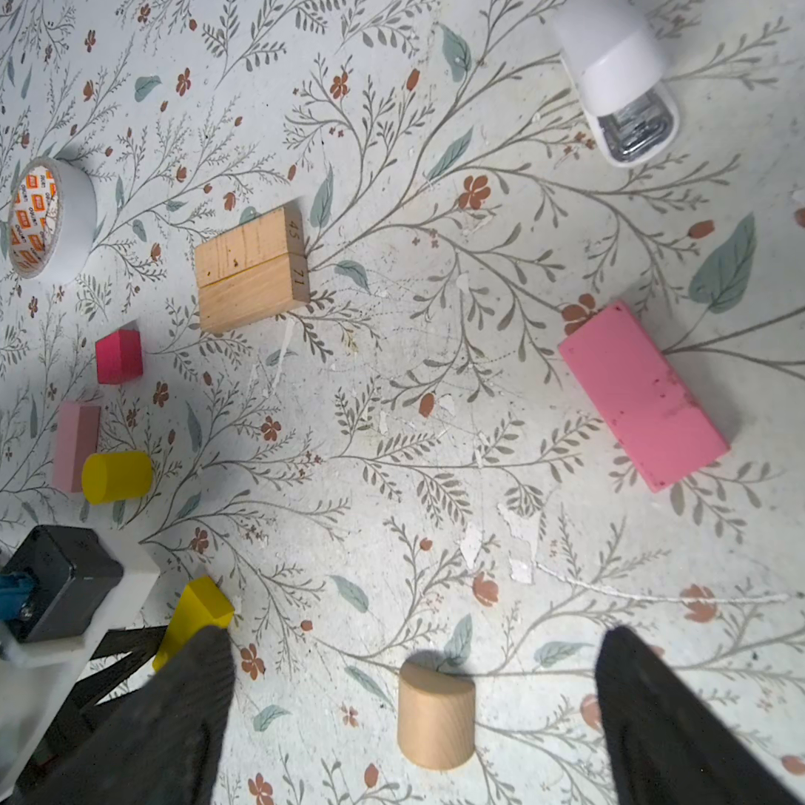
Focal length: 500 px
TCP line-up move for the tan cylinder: Right: 1.0 cm, down: 12.3 cm.
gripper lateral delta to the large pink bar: Right: 8.1 cm.
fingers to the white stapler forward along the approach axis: 11.7 cm.
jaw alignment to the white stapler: Right: 6.6 cm, up: 9.0 cm.
